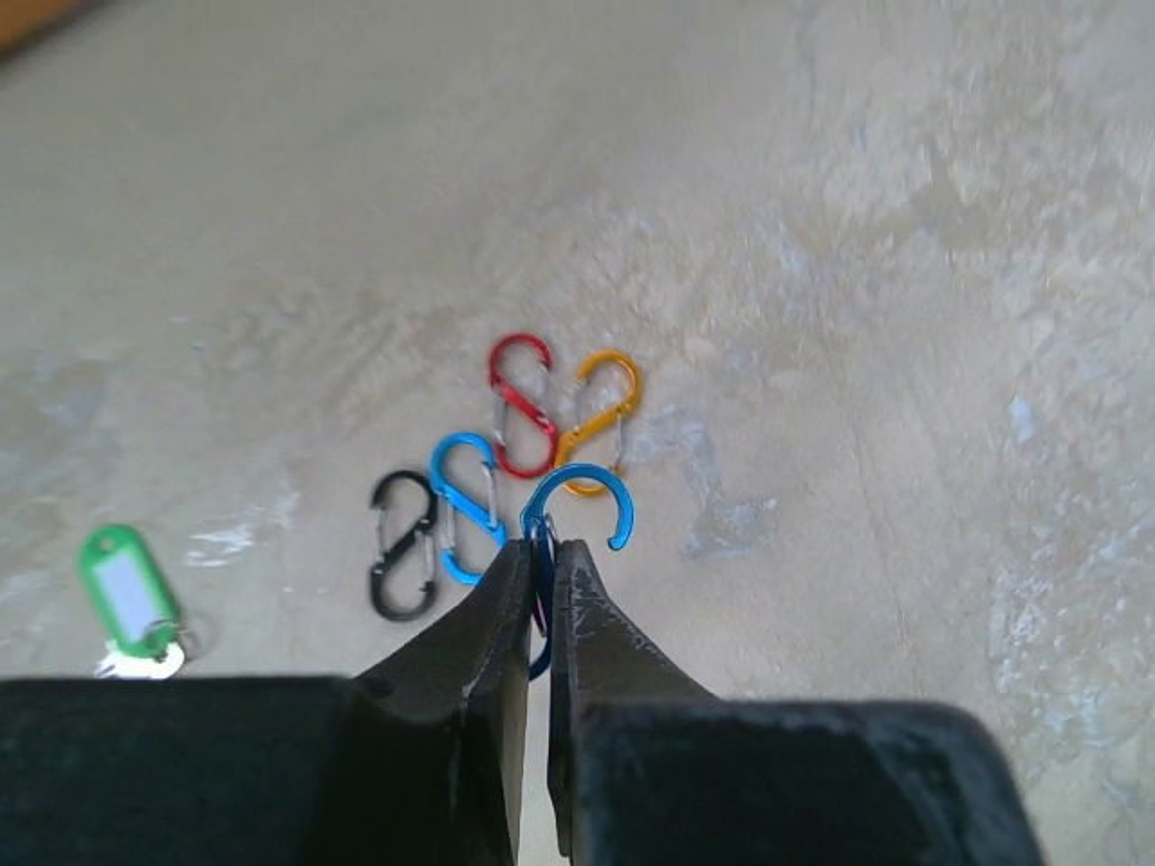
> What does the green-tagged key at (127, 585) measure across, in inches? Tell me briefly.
A grasp on the green-tagged key at (127, 585) requires a jaw opening of about 1.0 inches.
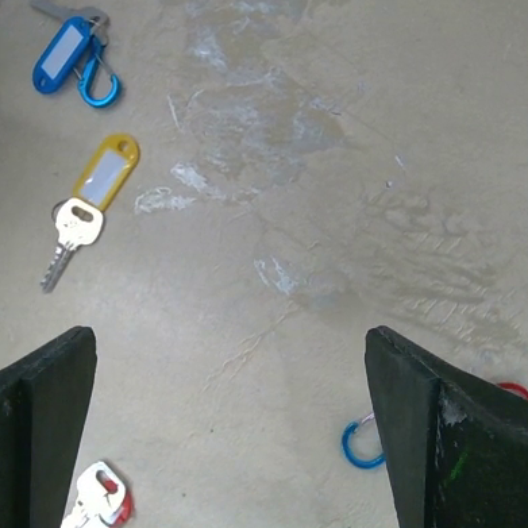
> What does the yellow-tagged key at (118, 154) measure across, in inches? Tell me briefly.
A grasp on the yellow-tagged key at (118, 154) requires a jaw opening of about 0.9 inches.
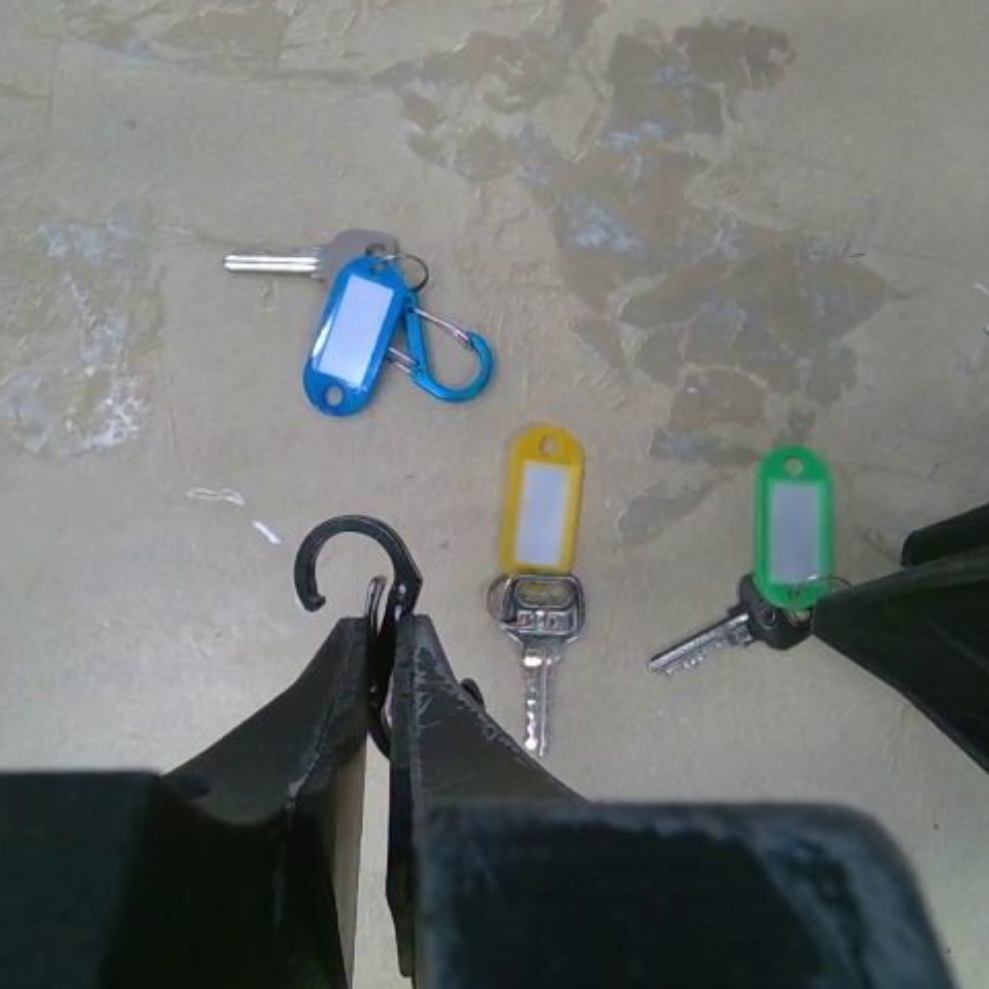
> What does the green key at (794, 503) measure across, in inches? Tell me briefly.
A grasp on the green key at (794, 503) requires a jaw opening of about 0.9 inches.
